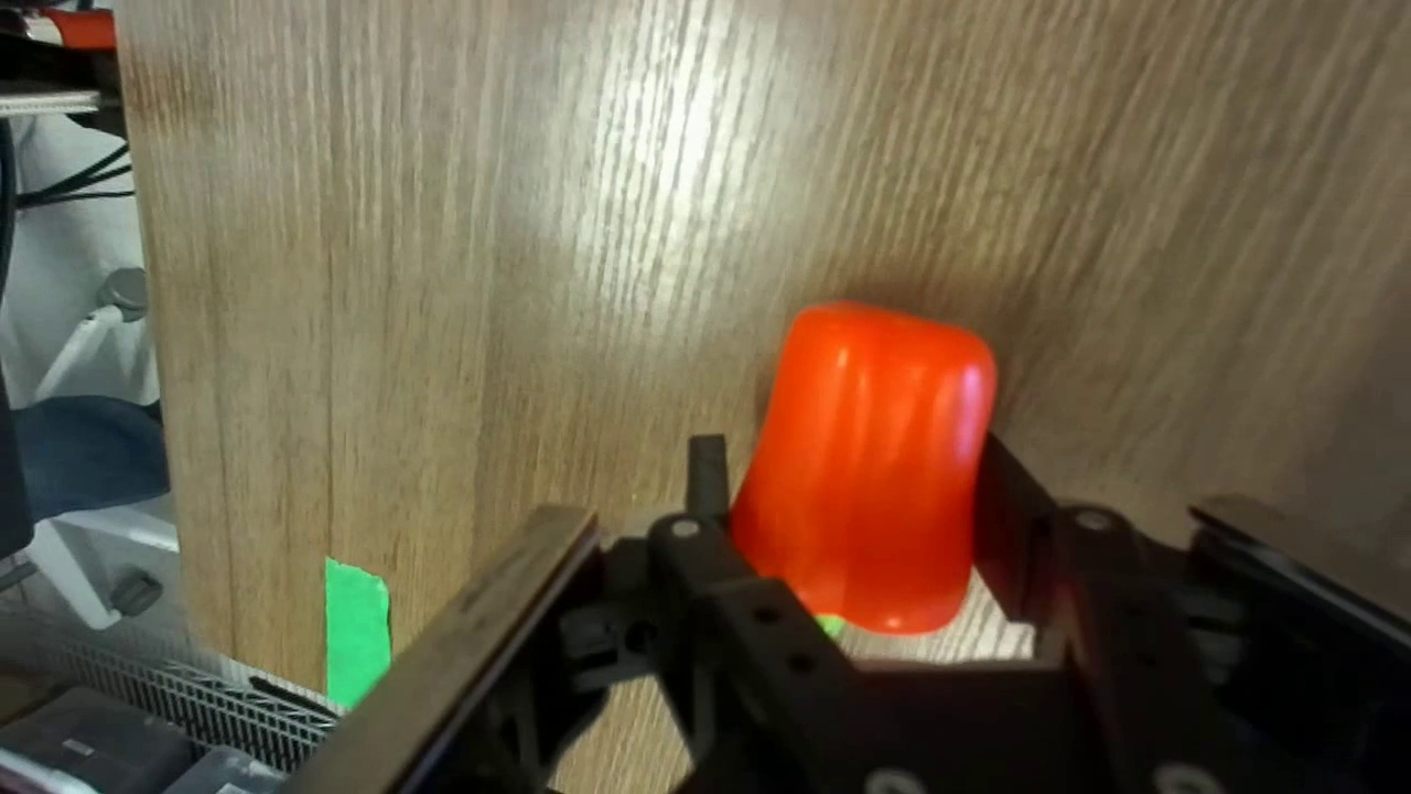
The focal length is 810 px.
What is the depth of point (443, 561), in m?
0.233
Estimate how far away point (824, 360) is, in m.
0.150
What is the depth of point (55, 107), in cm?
22.9
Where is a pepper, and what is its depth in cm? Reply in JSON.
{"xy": [865, 464], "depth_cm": 14.6}
